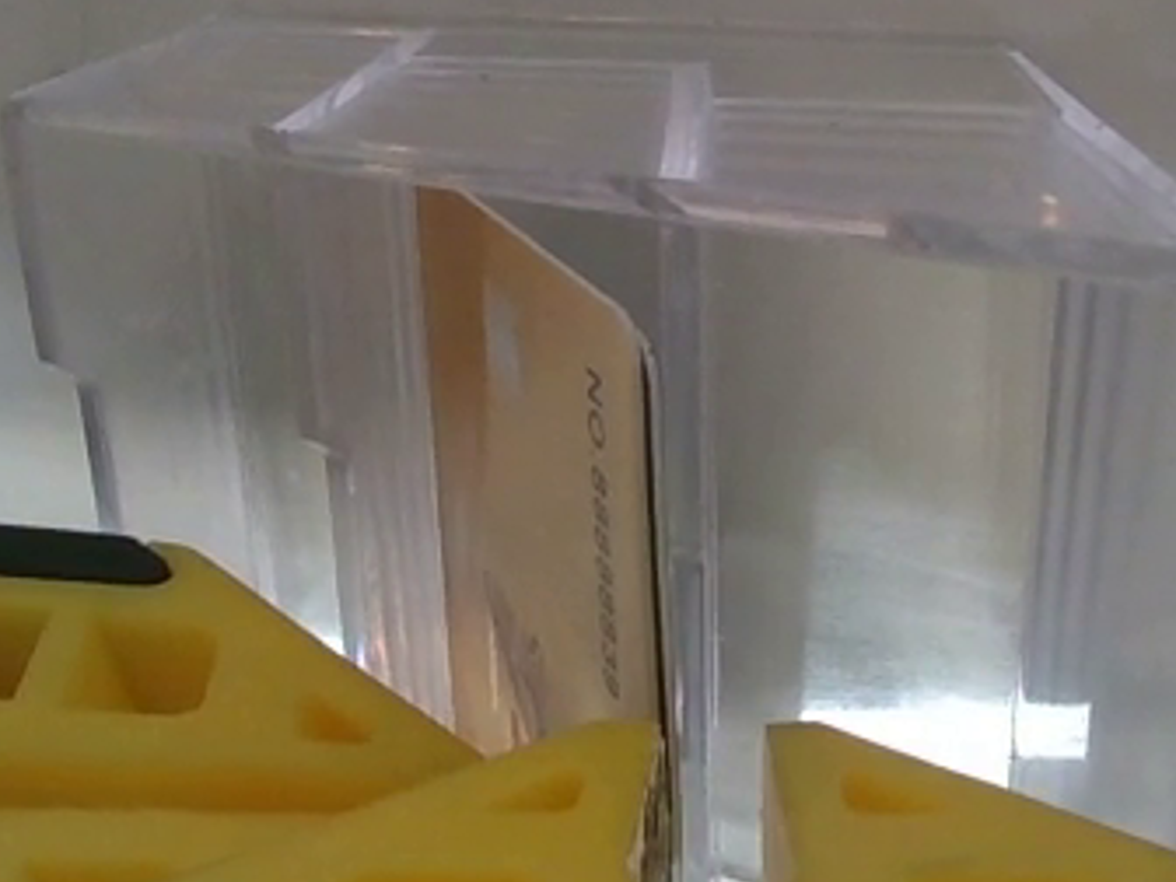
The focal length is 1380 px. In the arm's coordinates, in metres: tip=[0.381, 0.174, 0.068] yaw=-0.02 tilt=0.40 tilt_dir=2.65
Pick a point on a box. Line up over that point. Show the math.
Box: at (985, 386)
Going straight down, the gripper lands at: (896, 476)
Error right in the picture: about 0.009 m
Error up in the picture: about 0.011 m
Picture right, in the arm's axes = (cos(yaw), sin(yaw)) = (cos(-0.02), sin(-0.02)) = (1.000, -0.020)
Picture up, in the arm's axes = (-sin(yaw), cos(yaw)) = (0.020, 1.000)
Move = error right * picture right + error up * picture up = 0.009 * (1.000, -0.020) + 0.011 * (0.020, 1.000) = (0.009, 0.011) m
Target = tip + move = (0.381, 0.174) + (0.009, 0.011) = (0.390, 0.185) m
Length of the move = sqrt(0.009^2 + 0.011^2) = 0.014 m
Lined up already (within 0.02 m)? 0.014 < 0.02, so yes
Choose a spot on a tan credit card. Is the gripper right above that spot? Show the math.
Tan credit card: at (572, 456)
Going straight down, the gripper lands at: (896, 476)
Error right in the picture: about -0.015 m
Error up in the picture: about 0.017 m
Picture right, in the arm's axes = (cos(yaw), sin(yaw)) = (cos(-0.02), sin(-0.02)) = (1.000, -0.020)
Picture up, in the arm's axes = (-sin(yaw), cos(yaw)) = (0.020, 1.000)
Move = error right * picture right + error up * picture up = -0.015 * (1.000, -0.020) + 0.017 * (0.020, 1.000) = (-0.015, 0.017) m
Target = tip + move = (0.381, 0.174) + (-0.015, 0.017) = (0.366, 0.191) m
Length of the move = sqrt((-0.015)^2 + 0.017^2) = 0.023 m
Lined up (within 0.02 m)? 0.023 >= 0.02, so no
